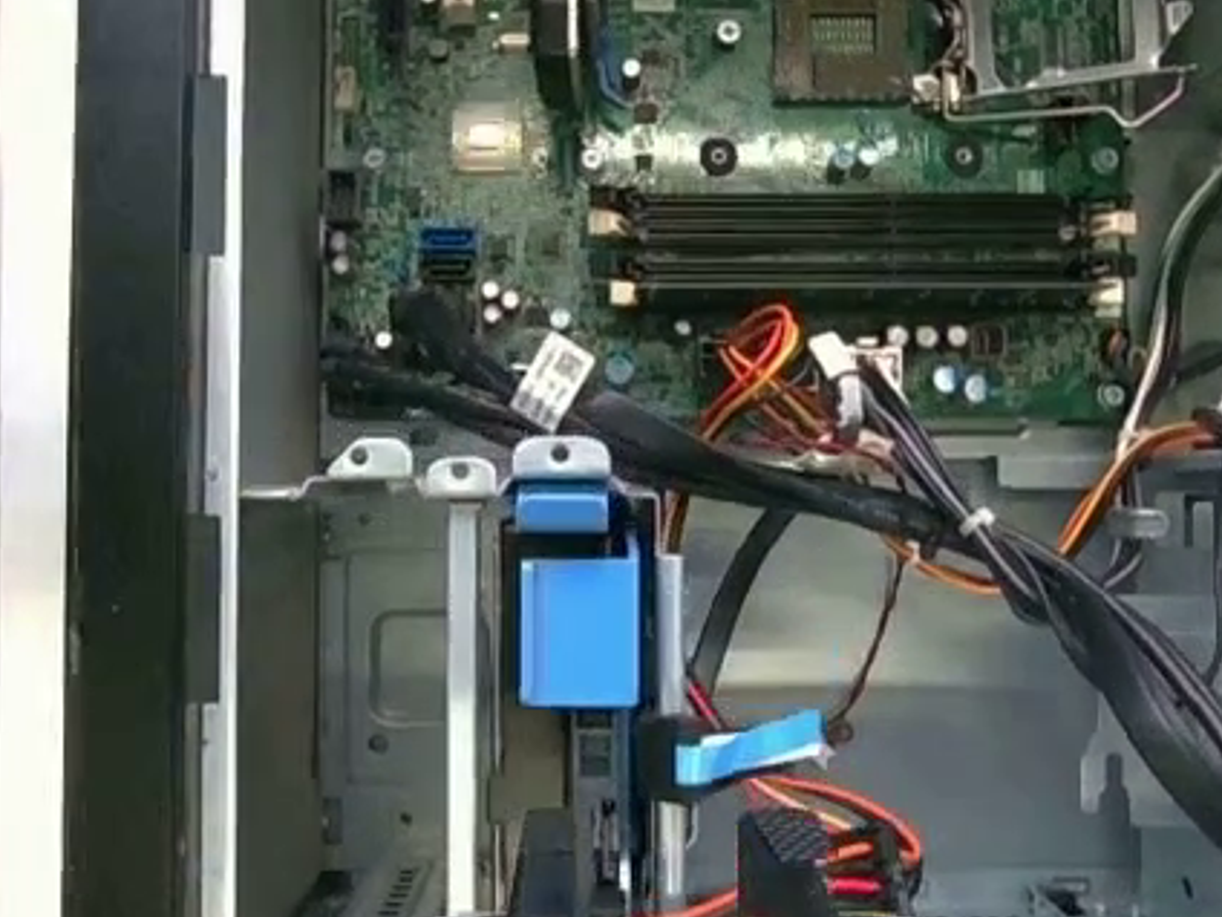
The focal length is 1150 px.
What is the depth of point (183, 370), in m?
0.191
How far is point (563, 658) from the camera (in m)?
0.204
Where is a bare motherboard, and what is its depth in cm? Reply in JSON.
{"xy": [721, 18], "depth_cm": 35.2}
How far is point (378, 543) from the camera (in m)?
0.358
